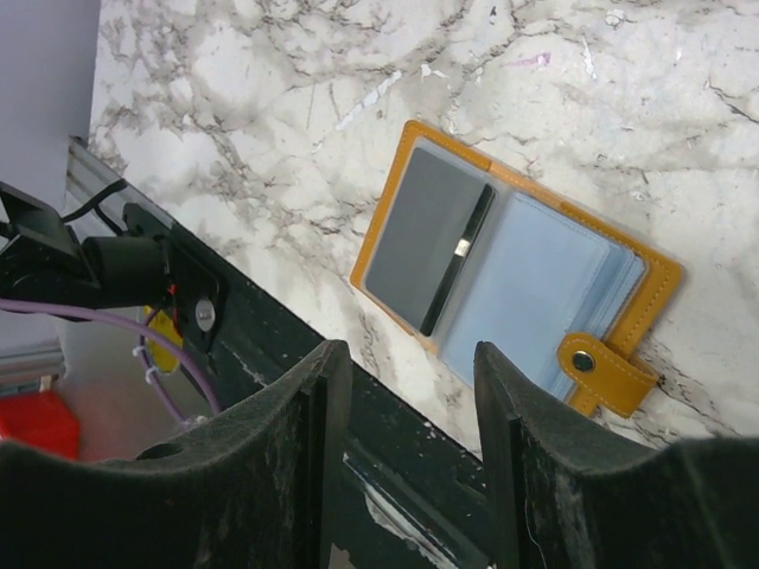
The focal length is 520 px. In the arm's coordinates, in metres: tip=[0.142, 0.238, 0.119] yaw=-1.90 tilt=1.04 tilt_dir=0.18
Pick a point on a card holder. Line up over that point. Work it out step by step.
Card holder: pixel (546, 285)
Where the gripper would land: (552, 328)
Offset right in the picture ~ -0.003 m
Offset up in the picture ~ 0.018 m
Picture right, in the arm's axes = (cos(yaw), sin(yaw)) = (cos(-1.90), sin(-1.90)) = (-0.323, -0.946)
Picture up, in the arm's axes = (-sin(yaw), cos(yaw)) = (0.946, -0.323)
Move = offset right * picture right + offset up * picture up = -0.003 * (-0.323, -0.946) + 0.018 * (0.946, -0.323) = (0.018, -0.003) m
New position = tip + move = (0.142, 0.238) + (0.018, -0.003) = (0.160, 0.235) m
Distance to move = sqrt(0.018**2 + (-0.003)**2) = 0.018 m
Lined up to begin with (within 0.02 m)? 0.018 < 0.02, so yes
